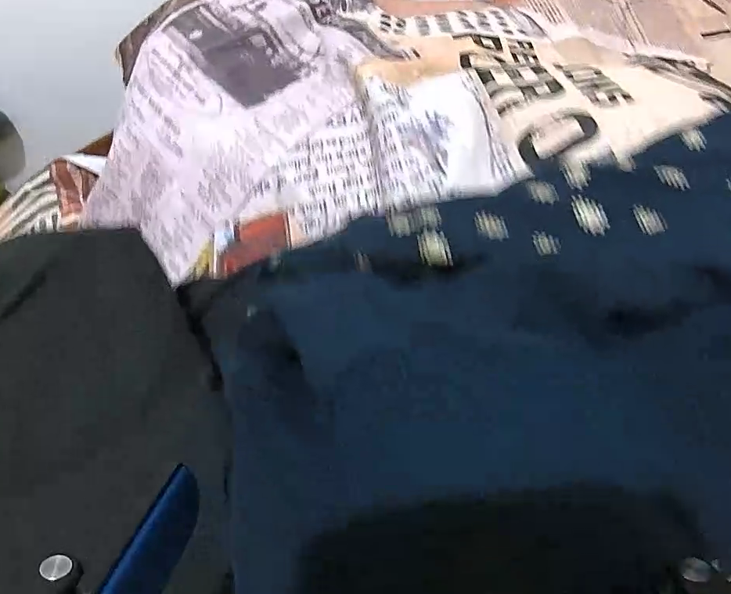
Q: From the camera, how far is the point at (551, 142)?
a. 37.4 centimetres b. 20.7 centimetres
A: b.
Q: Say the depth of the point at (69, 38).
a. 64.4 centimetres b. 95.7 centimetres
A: b.
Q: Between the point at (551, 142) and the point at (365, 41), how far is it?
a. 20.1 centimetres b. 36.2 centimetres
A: a.
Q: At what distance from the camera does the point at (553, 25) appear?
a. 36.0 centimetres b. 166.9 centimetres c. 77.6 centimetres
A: a.
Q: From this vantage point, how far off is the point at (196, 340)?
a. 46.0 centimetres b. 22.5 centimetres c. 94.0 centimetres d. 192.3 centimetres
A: b.
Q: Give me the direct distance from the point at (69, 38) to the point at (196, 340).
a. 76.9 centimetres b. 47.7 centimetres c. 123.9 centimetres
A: c.
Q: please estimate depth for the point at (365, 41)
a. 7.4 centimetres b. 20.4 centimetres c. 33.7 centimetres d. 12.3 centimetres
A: c.
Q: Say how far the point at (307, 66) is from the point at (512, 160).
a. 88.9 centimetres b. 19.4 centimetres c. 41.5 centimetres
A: b.
